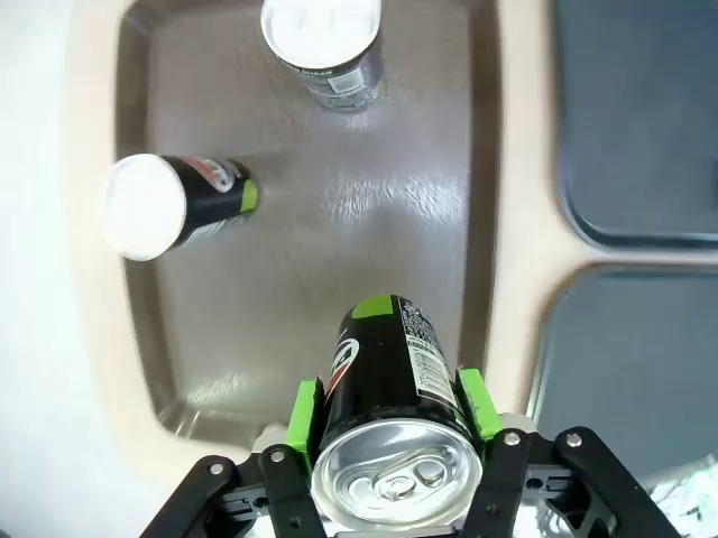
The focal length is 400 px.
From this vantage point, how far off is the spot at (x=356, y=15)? About 5.7 in.
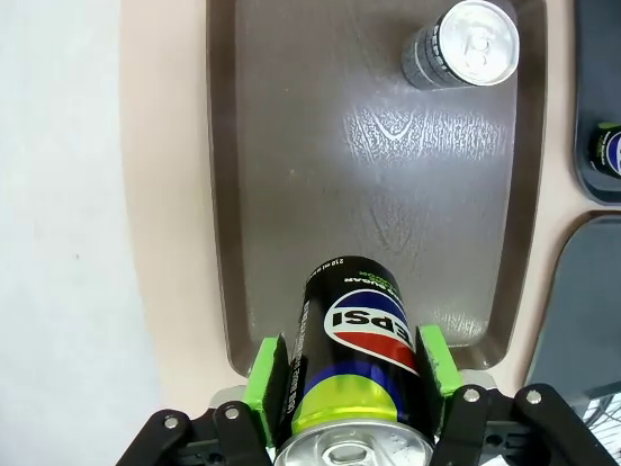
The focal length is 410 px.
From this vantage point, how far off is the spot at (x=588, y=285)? About 15.2 in.
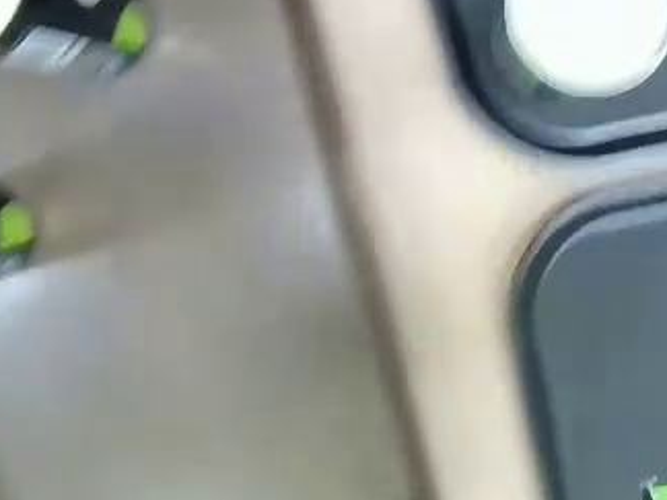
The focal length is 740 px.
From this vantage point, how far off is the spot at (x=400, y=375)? About 13.9 in.
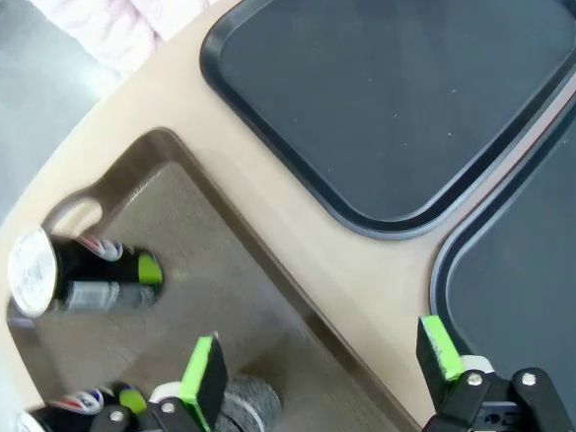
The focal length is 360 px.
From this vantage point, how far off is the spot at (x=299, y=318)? About 9.8 in.
